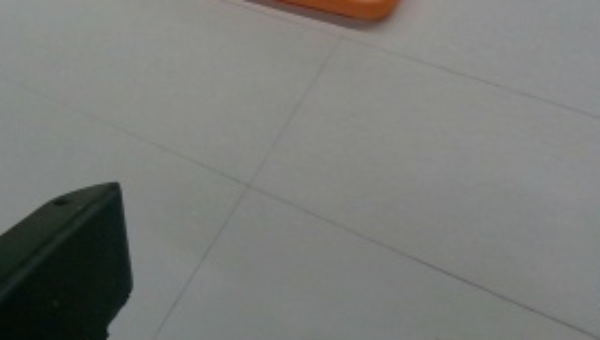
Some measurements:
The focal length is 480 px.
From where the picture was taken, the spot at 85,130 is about 0.241m away.
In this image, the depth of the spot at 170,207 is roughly 0.215m.
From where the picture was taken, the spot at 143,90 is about 0.248m away.
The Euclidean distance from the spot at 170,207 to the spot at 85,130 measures 0.066m.
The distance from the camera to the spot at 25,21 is 0.284m.
